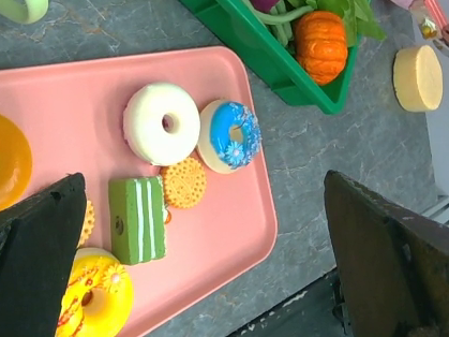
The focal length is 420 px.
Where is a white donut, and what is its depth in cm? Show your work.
Location: (161, 104)
Edges: (161, 82), (161, 165)
Apparent span = 165 - 82 = 83 px
Physical span ≈ 6.7 cm
Distance from the camera = focal length * physical span / apparent span = 420 * 6.7 / 83 = 33.9 cm
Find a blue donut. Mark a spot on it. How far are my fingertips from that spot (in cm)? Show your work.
Where the fingertips would meet: pixel (203, 183), depth ≈ 14.9 cm
Blue donut: pixel (232, 115), depth ≈ 38.8 cm
Forward = object depth - fingertip depth = 38.8 - 14.9 = 23.9 cm
Right of the fingertips ≈ 2.3 cm
Down from the fingertips ≈ -3.1 cm
Distance = sqrt(forward^2 + right^2 + down^2) = sqrt(23.9^2 + 2.3^2 + (-3.1)^2) = 24.2 cm
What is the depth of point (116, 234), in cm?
32.5
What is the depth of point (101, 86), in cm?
33.7
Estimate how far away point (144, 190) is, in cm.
32.5
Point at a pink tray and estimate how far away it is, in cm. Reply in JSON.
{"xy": [68, 105], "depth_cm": 31.8}
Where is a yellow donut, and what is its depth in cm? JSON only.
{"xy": [99, 297], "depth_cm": 30.1}
